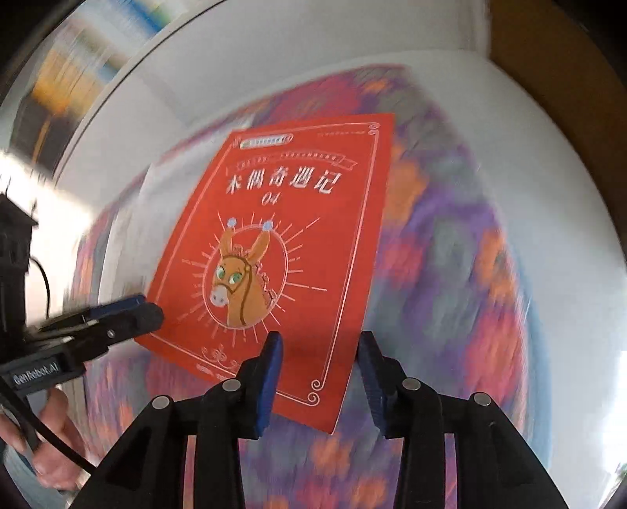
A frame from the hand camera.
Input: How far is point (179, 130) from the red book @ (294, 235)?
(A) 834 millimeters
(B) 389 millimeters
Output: (B)
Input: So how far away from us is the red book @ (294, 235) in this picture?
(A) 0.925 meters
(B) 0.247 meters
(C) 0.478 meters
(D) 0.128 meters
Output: (D)
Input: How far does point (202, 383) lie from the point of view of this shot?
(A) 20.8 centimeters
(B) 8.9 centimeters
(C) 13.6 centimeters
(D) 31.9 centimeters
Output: (C)
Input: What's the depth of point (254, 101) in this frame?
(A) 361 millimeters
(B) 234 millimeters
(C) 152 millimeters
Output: (B)
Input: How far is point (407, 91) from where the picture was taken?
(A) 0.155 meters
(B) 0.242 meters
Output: (A)
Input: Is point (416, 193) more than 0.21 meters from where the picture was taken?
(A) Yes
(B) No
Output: (B)
